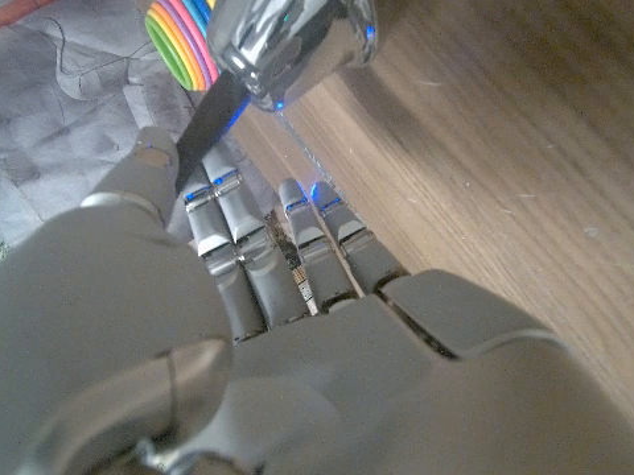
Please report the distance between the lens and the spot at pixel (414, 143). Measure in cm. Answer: Approx. 19.2 cm.
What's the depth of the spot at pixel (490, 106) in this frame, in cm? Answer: Approx. 14.0 cm.
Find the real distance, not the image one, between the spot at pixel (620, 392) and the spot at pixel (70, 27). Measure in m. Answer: Approx. 0.927 m.
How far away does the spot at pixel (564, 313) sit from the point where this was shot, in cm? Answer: Approx. 18.1 cm.
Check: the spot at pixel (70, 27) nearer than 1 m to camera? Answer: Yes.
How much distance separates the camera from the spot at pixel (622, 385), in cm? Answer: Approx. 18.0 cm.
